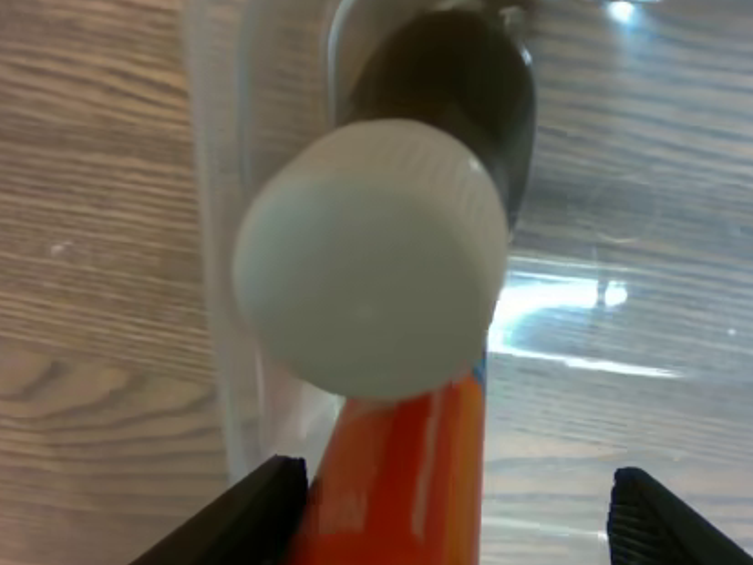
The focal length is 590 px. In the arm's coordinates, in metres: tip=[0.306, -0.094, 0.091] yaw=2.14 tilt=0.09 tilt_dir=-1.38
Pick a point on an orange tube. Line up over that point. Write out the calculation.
Orange tube: at (407, 480)
Spot straight below the gripper: (461, 392)
Error right in the picture ≈ -0.004 m
Error up in the picture ≈ 0.010 m (as if seen from straight overhead; perspective puts the point's pixel below the landing spot)
Picture right, in the arm's axes = (cos(yaw), sin(yaw)) = (cos(2.14), sin(2.14)) = (-0.539, 0.842)
Picture up, in the arm's axes = (-sin(yaw), cos(yaw)) = (-0.842, -0.539)
Move = error right × picture right + error up × picture up = -0.004 × (-0.539, 0.842) + 0.010 × (-0.842, -0.539) = (-0.006, -0.009) m
Target = tip + move = (0.306, -0.094) + (-0.006, -0.009) = (0.300, -0.103) m
Distance to move = √((-0.006)² + (-0.009)²) = 0.011 m
Lined up to begin with (within 0.02 m)? 0.011 < 0.02, so yes
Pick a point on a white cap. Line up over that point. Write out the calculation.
White cap: at (371, 256)
Spot straight below the gripper: (461, 392)
Error right in the picture ≈ -0.006 m
Error up in the picture ≈ 0.049 m
Picture right, in the arm's axes = (cos(yaw), sin(yaw)) = (cos(2.14), sin(2.14)) = (-0.539, 0.842)
Picture up, in the arm's axes = (-sin(yaw), cos(yaw)) = (-0.842, -0.539)
Move = error right × picture right + error up × picture up = -0.006 × (-0.539, 0.842) + 0.049 × (-0.842, -0.539) = (-0.038, -0.031) m
Target = tip + move = (0.306, -0.094) + (-0.038, -0.031) = (0.268, -0.125) m
Distance to move = √((-0.038)² + (-0.031)²) = 0.049 m
Lined up to begin with (within 0.02 m)? 0.049 ≥ 0.02, so no
